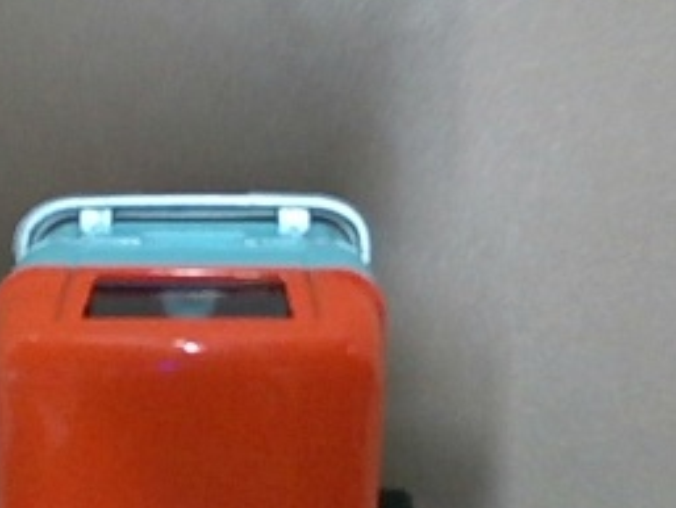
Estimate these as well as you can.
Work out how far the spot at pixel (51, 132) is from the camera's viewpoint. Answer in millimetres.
roughly 159 mm
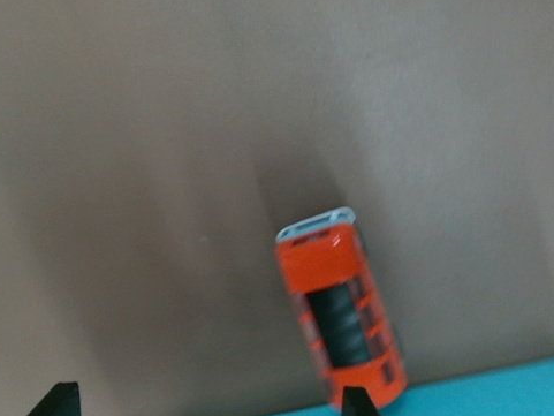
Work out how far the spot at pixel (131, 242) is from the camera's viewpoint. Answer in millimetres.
roughly 321 mm
